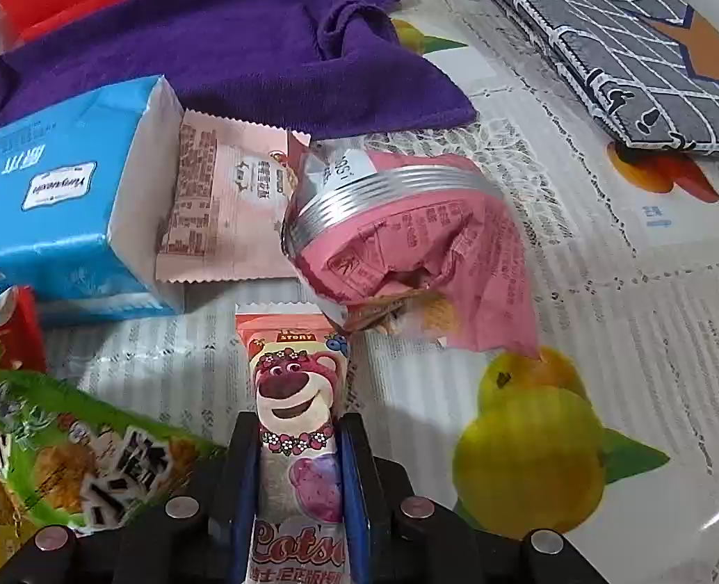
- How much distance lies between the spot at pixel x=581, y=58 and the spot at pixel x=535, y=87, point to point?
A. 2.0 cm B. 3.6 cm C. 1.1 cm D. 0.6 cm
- B
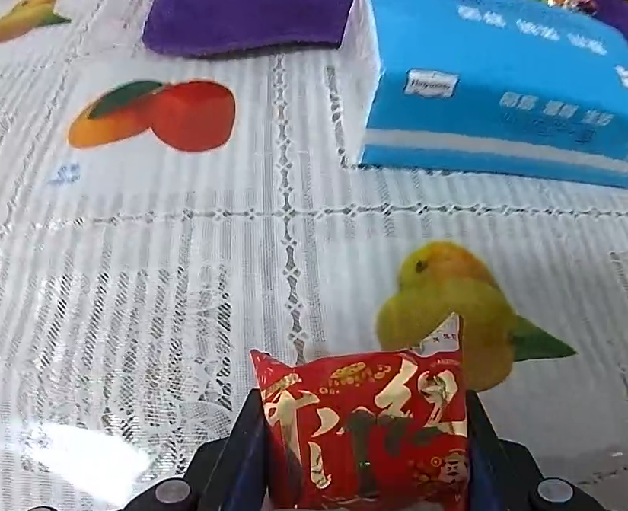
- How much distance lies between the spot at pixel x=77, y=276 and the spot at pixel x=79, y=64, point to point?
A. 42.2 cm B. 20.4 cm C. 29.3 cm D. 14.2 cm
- D
